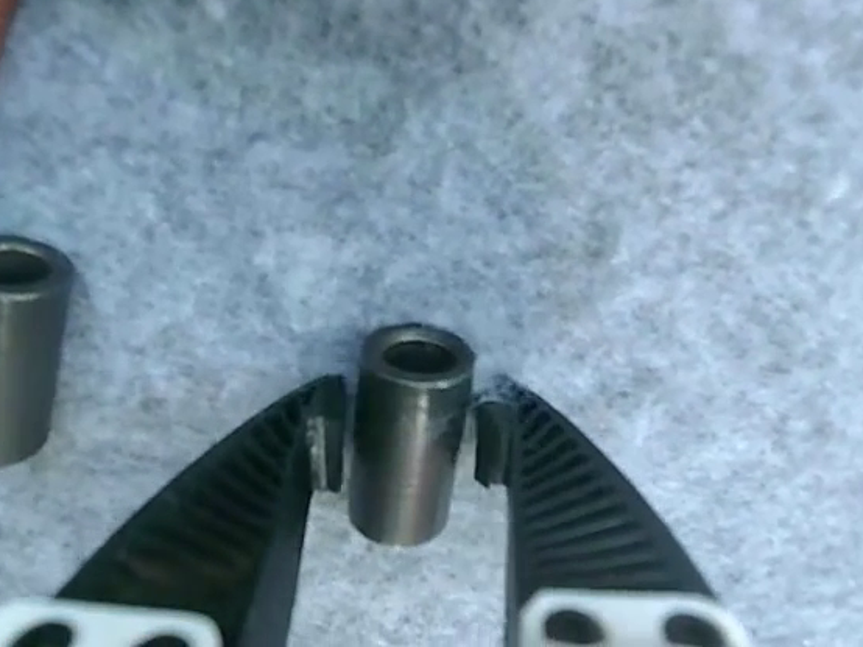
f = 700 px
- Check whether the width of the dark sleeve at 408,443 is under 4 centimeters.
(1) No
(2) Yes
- 2
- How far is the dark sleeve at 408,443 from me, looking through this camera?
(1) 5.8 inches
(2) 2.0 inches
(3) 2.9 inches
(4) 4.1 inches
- 4
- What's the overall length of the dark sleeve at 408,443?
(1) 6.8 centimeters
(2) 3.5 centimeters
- 2
